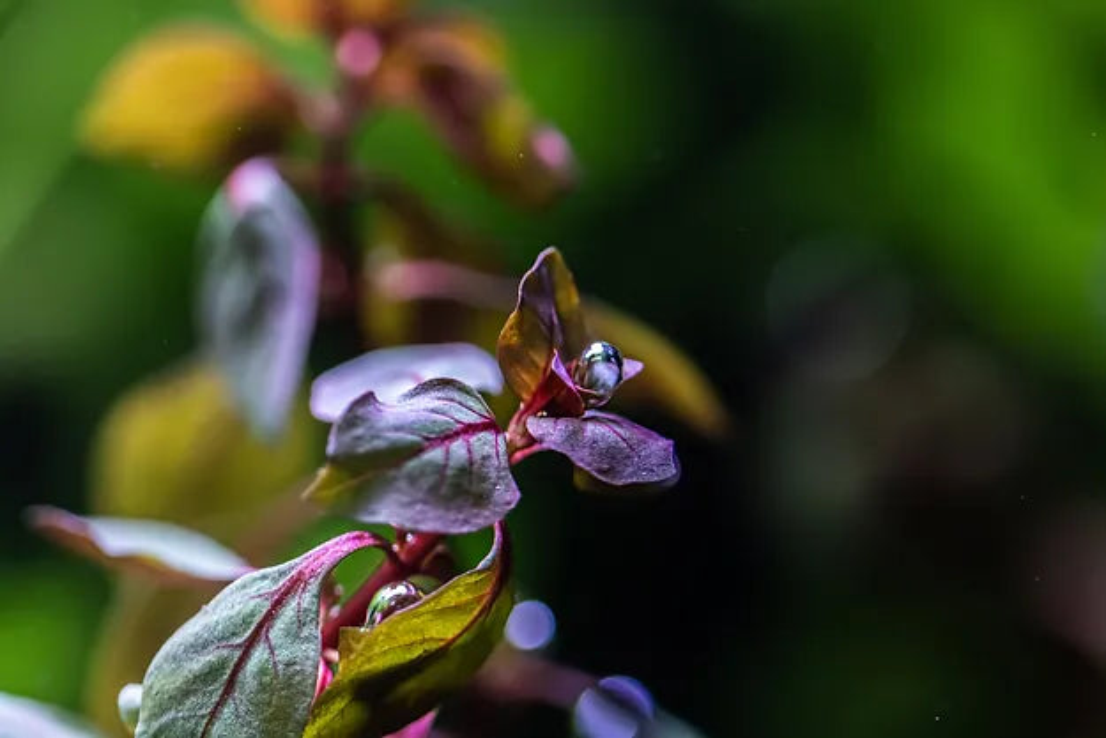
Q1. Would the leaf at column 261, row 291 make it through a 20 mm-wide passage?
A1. yep

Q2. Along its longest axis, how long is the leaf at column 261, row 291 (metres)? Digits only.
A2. 0.021

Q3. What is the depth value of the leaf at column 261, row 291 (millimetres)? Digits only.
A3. 150

